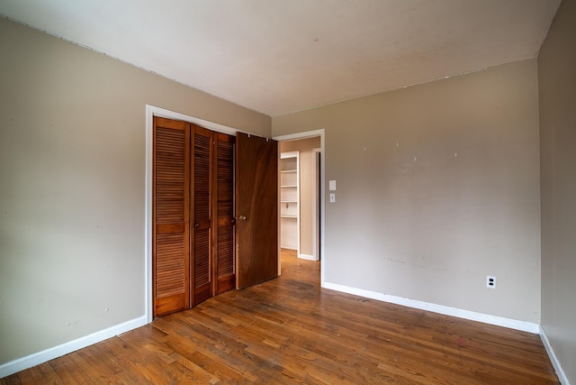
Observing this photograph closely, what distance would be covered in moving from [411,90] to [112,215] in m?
3.27

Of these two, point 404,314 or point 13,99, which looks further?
point 404,314

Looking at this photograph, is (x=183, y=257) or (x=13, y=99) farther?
(x=183, y=257)

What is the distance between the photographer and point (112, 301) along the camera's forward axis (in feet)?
7.42

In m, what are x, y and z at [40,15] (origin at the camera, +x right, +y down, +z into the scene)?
(-1.70, -1.21, 1.75)

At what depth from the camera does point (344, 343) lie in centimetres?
212

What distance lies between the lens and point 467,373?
176 cm

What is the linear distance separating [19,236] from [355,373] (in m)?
2.53

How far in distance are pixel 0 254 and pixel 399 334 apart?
309 cm

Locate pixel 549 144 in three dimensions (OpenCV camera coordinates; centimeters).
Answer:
(201, -37, 197)

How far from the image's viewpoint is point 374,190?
121 inches

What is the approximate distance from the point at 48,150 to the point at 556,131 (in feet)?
12.1

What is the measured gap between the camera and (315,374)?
174 centimetres

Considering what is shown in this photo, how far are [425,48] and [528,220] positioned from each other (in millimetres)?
1763

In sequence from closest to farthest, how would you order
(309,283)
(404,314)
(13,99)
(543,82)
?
(13,99)
(543,82)
(404,314)
(309,283)

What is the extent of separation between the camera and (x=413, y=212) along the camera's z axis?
283 cm

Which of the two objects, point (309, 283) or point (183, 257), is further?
point (309, 283)

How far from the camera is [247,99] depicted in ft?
10.8

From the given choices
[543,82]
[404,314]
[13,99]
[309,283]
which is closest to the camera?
[13,99]

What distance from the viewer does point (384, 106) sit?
303cm

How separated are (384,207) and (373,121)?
1.05m

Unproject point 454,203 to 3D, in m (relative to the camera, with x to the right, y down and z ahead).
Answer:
(1.70, 0.11, 2.61)

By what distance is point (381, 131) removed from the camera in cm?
305
